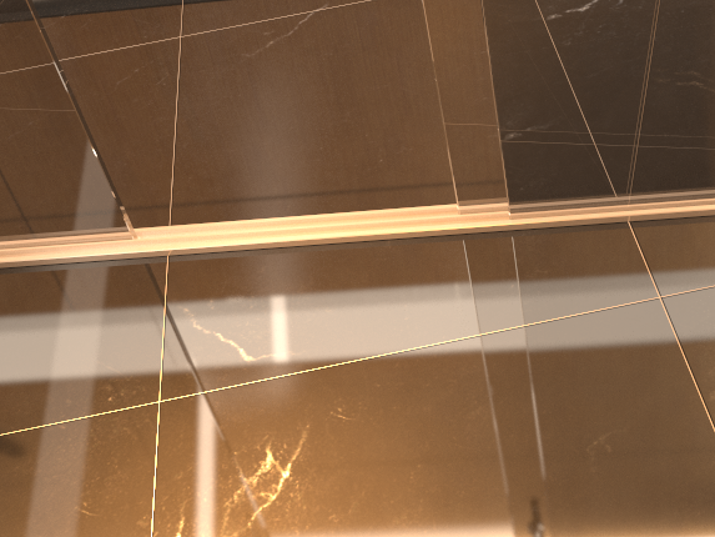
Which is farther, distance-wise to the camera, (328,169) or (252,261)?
(328,169)

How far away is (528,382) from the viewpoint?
6.79ft

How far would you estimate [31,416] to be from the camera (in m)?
2.26

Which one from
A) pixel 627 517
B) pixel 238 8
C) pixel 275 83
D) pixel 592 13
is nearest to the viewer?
pixel 627 517

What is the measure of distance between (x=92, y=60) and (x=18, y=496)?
4.77 feet

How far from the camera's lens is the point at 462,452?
1.99 meters

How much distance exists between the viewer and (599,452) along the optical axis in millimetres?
1930

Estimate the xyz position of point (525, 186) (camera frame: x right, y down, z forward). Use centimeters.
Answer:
(35, -17, 229)

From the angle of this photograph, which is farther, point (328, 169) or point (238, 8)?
point (238, 8)

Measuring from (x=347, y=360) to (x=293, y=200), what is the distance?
0.52 m

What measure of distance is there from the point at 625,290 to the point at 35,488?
3.86 ft

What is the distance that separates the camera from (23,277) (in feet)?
8.40

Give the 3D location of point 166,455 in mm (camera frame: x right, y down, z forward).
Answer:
(-350, 344, 2122)

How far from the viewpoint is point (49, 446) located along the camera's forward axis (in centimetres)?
219

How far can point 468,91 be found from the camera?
85.4 inches

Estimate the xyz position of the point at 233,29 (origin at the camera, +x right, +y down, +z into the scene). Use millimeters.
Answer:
(-349, -679, 3159)

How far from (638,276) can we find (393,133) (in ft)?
2.50

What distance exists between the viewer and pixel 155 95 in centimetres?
299

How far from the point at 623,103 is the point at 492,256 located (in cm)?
43

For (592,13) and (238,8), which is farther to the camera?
(238,8)

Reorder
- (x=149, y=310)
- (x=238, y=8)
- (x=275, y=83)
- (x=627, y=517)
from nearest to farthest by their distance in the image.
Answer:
1. (x=627, y=517)
2. (x=149, y=310)
3. (x=275, y=83)
4. (x=238, y=8)

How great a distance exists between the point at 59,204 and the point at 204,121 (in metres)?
0.50

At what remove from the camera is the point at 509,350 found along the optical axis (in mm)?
2132
